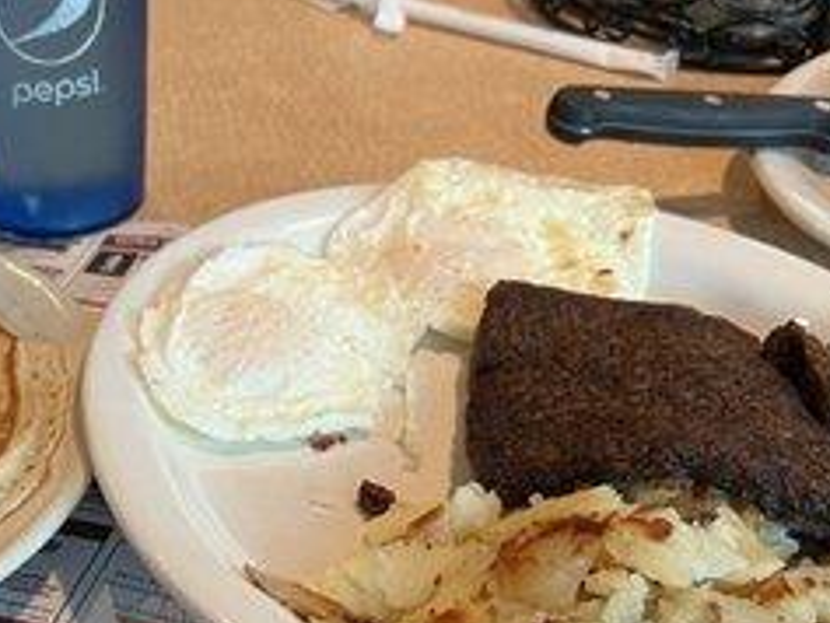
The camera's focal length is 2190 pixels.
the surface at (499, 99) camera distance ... 79.3 cm
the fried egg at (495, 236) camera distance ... 65.6 cm
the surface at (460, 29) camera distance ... 83.6 cm
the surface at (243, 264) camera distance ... 64.0 cm
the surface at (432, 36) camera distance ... 83.6 cm
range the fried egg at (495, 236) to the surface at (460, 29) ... 21.1 cm
